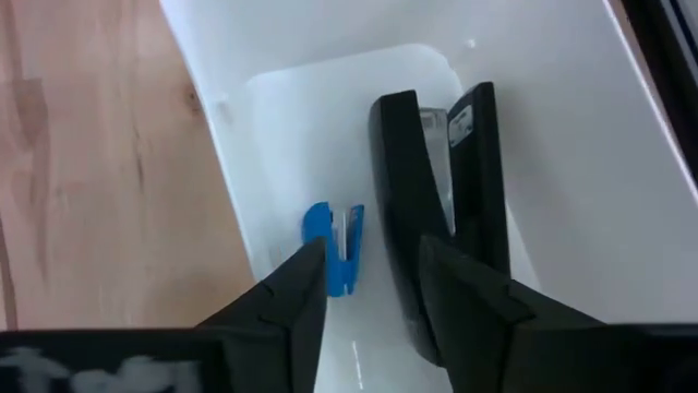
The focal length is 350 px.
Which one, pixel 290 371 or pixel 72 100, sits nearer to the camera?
pixel 290 371

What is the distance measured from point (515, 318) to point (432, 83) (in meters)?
0.150

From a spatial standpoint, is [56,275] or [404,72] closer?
[56,275]

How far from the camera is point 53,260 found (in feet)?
0.474

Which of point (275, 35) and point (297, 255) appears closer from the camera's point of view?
point (297, 255)

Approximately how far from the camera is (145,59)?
0.167 meters

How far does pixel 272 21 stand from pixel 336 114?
0.175 ft

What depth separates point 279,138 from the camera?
0.170 meters

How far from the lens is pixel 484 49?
0.169 metres

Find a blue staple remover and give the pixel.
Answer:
(333, 250)

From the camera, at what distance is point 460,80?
0.185m

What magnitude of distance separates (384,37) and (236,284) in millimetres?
137

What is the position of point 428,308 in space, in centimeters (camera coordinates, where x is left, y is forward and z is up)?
(-2.3, 9.9, -3.1)

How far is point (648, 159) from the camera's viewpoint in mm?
119

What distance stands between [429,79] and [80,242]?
0.590 feet

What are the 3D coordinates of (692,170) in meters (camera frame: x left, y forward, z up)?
(-0.215, 0.219, 0.016)

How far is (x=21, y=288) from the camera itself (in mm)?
141

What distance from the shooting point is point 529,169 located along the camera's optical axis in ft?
0.550
